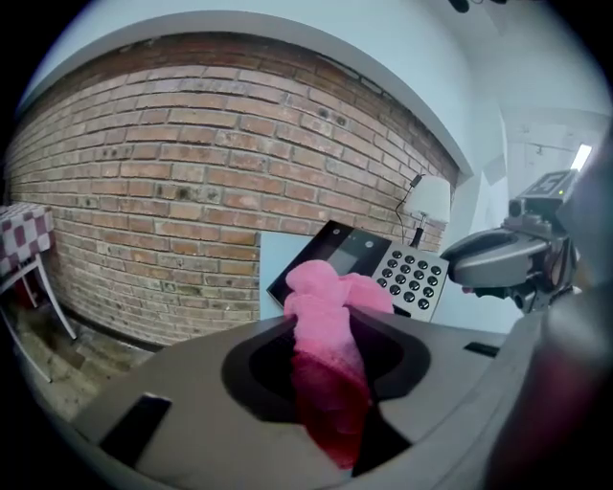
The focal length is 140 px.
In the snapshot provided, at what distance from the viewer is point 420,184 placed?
0.498 metres

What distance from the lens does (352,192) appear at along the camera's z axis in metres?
0.521

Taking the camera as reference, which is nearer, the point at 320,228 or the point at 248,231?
the point at 248,231

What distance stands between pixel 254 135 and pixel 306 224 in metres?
0.329

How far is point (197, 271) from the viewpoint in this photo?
410mm

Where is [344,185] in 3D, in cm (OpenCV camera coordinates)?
(11.5, -20.7, 50.0)

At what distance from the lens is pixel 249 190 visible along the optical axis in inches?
15.80

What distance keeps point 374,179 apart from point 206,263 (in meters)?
0.695

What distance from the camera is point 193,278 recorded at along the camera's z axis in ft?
1.352

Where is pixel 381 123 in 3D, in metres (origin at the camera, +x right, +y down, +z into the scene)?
(0.284, -0.487, 0.463)

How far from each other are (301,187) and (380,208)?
36.1 cm

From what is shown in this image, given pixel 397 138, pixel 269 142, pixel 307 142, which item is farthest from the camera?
pixel 397 138

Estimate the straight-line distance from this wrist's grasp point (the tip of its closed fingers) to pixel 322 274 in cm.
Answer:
3.1

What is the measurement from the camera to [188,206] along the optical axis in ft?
1.136

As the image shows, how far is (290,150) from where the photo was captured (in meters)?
0.404

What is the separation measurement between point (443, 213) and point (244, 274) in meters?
0.783

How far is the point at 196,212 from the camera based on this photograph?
0.362m

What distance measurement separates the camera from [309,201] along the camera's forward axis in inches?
18.80

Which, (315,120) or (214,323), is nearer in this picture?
(315,120)

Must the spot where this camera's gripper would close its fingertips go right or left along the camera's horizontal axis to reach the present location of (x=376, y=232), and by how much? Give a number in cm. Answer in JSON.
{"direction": "right", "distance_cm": 28.2}

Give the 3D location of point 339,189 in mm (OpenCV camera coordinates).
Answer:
(97, -188, 500)

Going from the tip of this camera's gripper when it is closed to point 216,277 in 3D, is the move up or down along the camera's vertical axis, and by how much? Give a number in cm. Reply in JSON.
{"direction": "down", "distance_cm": 6.9}

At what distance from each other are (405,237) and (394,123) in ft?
1.854

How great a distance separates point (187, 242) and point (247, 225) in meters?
0.208

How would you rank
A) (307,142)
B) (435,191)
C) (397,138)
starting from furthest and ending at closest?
(397,138) → (435,191) → (307,142)

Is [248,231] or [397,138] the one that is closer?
[248,231]

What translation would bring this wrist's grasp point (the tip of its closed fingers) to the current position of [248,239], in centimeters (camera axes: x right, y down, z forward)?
(-21.6, -6.0, 33.5)
